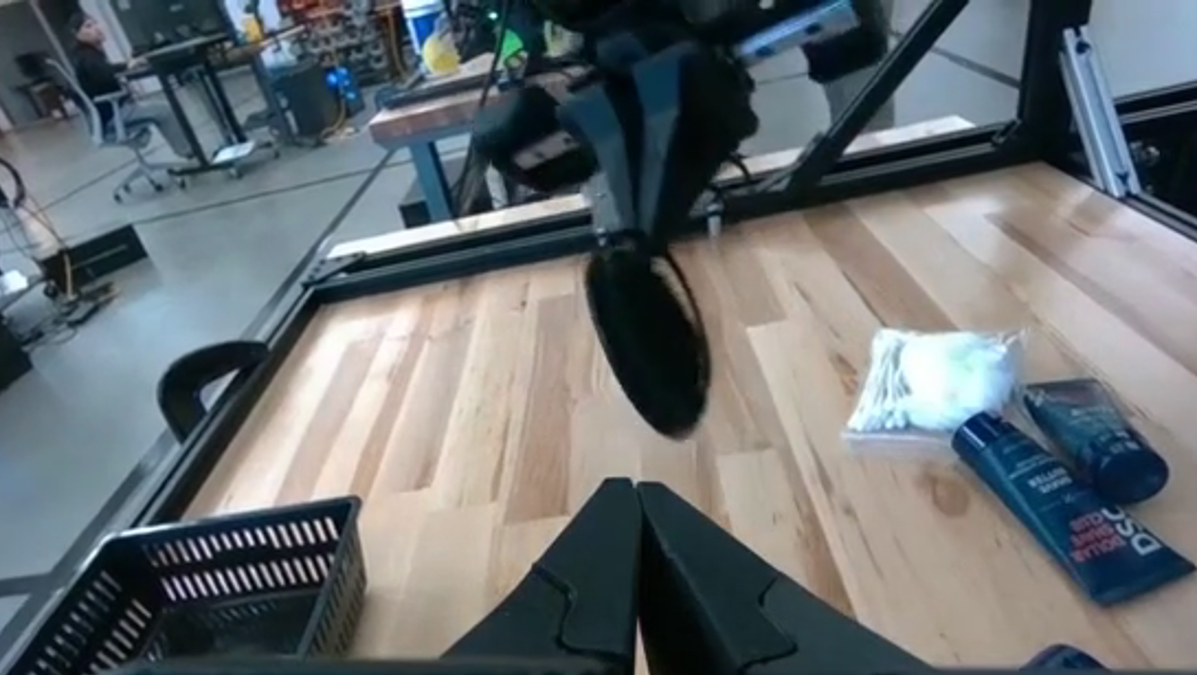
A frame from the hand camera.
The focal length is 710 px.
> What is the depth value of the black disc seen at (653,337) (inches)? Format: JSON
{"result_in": 9.5}
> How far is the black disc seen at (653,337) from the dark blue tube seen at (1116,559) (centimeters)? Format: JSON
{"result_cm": 23.1}
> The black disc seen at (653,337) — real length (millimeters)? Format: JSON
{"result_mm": 70}
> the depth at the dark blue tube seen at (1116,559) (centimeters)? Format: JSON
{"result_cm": 30.0}
